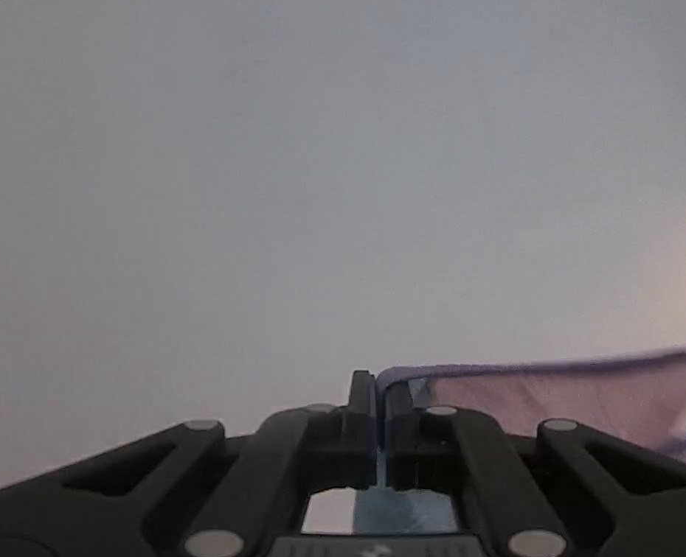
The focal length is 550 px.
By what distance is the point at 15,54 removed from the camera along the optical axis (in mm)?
1047

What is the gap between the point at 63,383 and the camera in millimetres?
836

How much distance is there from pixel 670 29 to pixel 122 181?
46.84 inches

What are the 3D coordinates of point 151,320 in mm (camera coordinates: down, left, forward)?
(69, 313, 857)

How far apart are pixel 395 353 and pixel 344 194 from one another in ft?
0.900

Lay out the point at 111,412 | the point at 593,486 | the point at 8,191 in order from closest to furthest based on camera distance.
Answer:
1. the point at 593,486
2. the point at 111,412
3. the point at 8,191

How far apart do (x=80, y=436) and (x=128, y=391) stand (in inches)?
4.80

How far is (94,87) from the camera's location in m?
0.993

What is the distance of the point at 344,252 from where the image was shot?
871 millimetres

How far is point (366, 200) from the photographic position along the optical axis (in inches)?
35.14

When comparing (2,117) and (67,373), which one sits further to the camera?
(2,117)

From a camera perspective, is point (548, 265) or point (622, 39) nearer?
point (548, 265)

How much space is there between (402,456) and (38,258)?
0.988 m

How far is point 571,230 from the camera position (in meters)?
0.858

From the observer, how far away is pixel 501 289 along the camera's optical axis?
83.9 cm

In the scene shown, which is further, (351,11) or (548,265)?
(351,11)

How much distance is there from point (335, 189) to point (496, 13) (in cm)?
51.1

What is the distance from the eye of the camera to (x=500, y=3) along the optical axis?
99.5 centimetres

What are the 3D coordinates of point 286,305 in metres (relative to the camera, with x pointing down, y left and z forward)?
(0.042, 0.088, 0.853)

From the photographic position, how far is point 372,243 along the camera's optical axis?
2.859 ft

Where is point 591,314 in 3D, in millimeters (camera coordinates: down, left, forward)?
(62, -399, 819)

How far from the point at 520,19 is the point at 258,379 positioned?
0.852 meters

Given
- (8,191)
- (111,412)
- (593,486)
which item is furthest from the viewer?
(8,191)
